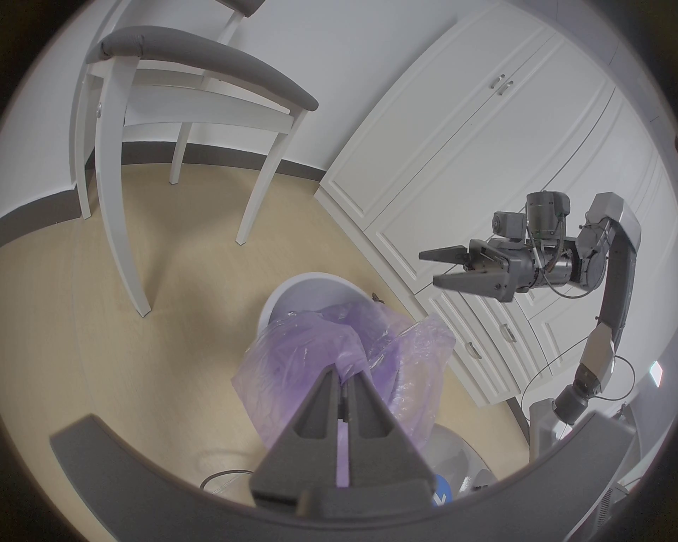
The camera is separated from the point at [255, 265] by 51.3cm.
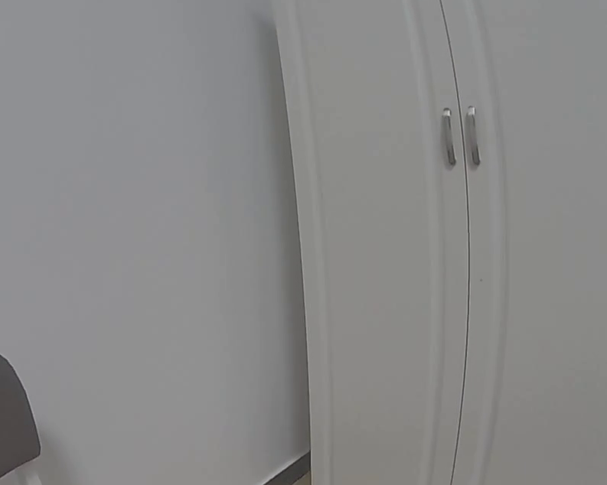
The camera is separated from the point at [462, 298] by 78.1cm.
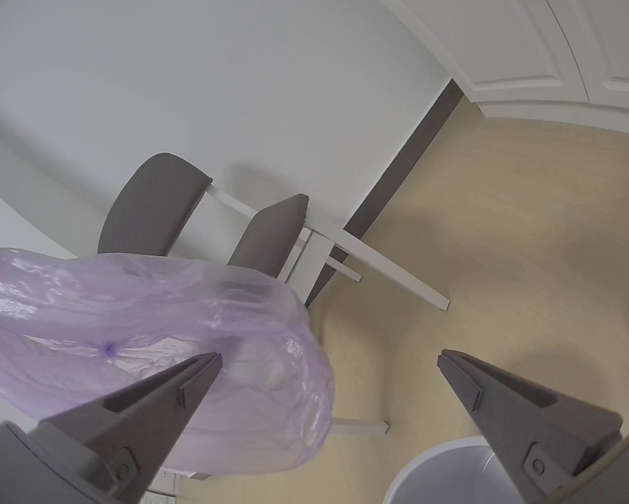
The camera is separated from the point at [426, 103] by 75.6cm.
